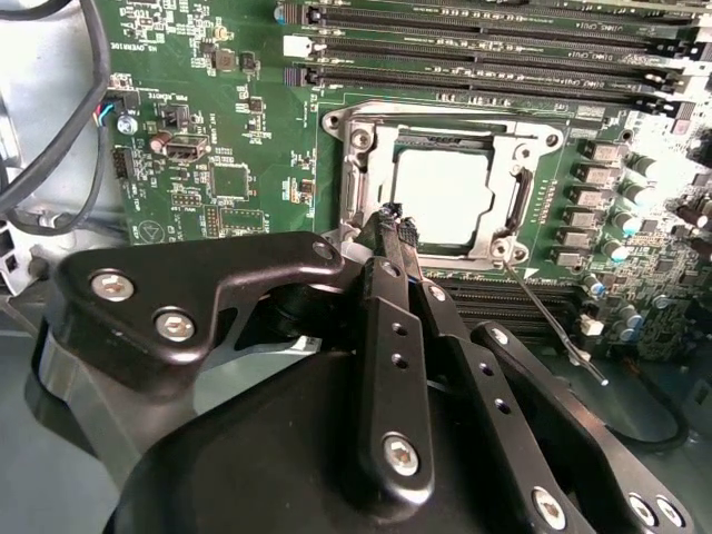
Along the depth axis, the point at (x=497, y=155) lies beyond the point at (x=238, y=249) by 8.7 cm.
